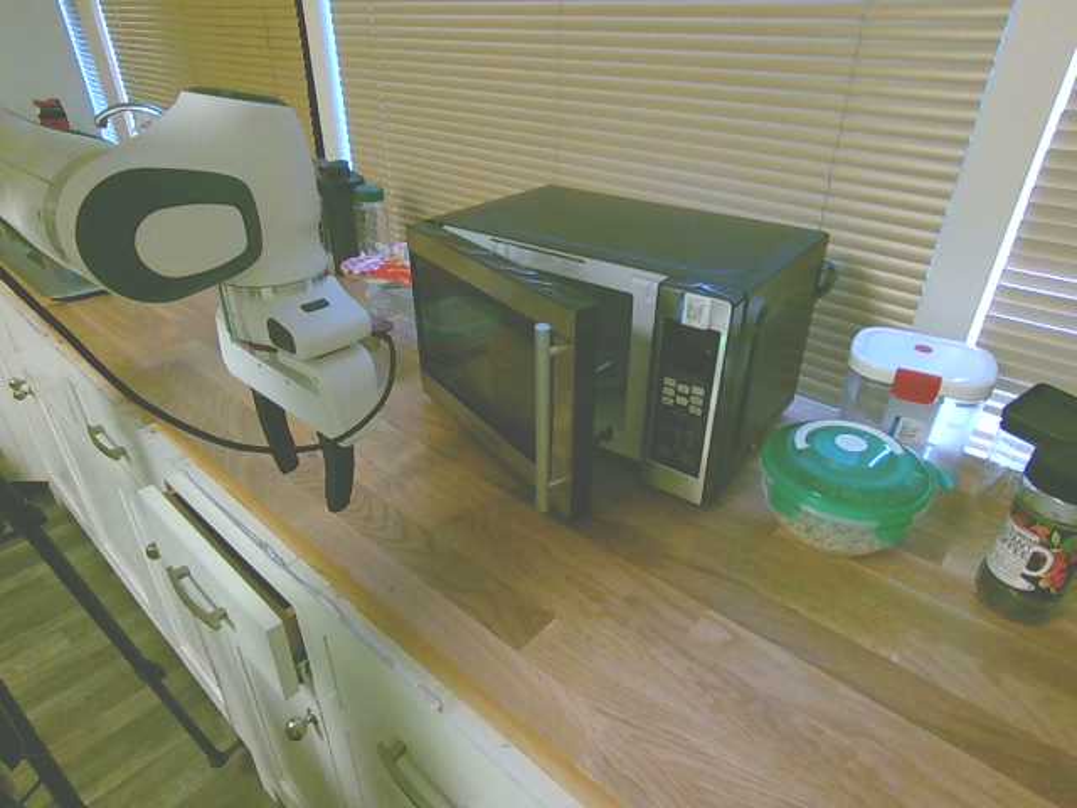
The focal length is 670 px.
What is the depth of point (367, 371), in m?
0.526
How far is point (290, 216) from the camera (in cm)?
48.8
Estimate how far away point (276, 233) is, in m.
0.487
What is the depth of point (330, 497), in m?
0.605
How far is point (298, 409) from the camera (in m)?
0.564
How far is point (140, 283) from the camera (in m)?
0.422
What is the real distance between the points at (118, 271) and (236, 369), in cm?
21.5
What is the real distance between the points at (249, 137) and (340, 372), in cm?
17.3
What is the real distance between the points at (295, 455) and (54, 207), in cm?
30.9
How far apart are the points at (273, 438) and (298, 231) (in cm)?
22.9
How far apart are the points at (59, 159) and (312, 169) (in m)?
0.158
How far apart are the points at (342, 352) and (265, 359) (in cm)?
10.4
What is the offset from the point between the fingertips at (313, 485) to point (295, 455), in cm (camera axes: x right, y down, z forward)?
-2.5, -2.8, 2.0
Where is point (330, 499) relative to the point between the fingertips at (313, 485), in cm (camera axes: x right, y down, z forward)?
2.9, 0.7, -4.1
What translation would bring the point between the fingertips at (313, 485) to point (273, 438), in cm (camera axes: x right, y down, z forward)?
-3.7, -4.6, -0.5
